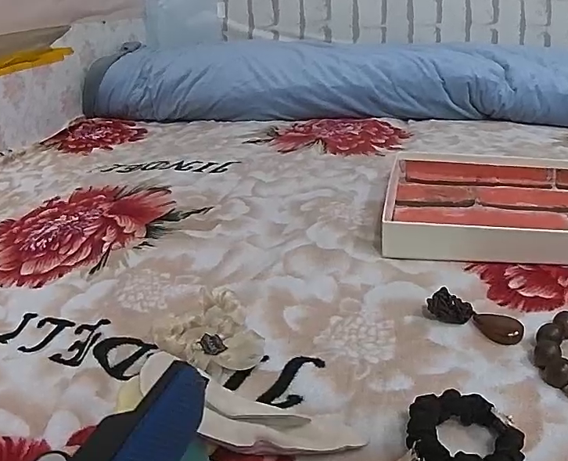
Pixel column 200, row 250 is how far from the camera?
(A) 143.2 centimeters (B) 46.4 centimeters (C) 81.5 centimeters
B
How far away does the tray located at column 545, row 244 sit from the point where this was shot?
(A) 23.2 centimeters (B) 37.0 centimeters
B
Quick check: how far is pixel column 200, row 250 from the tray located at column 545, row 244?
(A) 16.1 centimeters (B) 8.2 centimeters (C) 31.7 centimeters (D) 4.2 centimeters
C
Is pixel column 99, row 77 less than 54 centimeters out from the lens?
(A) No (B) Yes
A
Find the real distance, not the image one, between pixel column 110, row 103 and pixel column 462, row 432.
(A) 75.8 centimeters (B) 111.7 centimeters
B
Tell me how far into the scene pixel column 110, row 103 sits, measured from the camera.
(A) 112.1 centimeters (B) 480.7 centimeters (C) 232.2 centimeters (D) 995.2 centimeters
A
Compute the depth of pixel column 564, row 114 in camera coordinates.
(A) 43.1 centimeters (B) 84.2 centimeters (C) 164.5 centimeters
B
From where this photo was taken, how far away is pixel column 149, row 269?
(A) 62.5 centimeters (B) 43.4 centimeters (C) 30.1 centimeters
B
